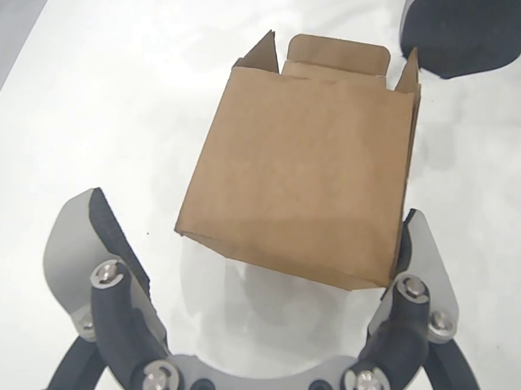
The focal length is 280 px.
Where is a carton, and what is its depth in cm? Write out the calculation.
Pixel: (303, 176)
Endpoints: (211, 126), (407, 179)
Apparent size = sqrt((407 - 211)^2 + (179 - 126)^2) = 203 px
Physical size: about 7.9 cm
Depth = focal length * physical size / apparent size = 280 * 7.9 / 203 = 10.9 cm
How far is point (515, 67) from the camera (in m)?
0.20
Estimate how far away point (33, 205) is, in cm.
21.0
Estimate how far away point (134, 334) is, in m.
0.07
